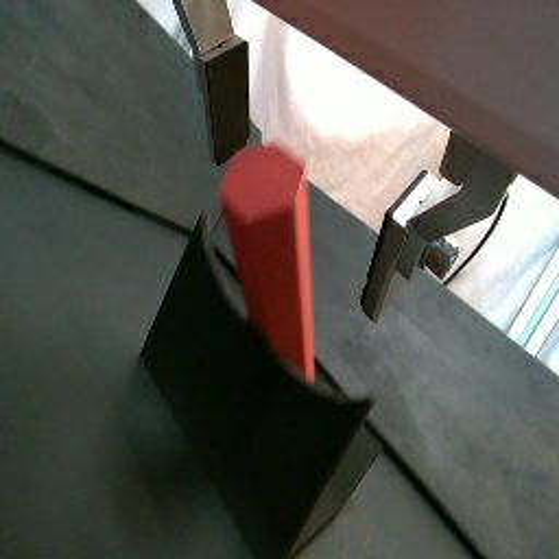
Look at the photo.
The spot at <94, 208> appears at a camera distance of 13 in.
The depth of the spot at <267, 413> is 6 in.
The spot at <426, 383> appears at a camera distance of 15 in.
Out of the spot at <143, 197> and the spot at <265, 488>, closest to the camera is the spot at <265, 488>.
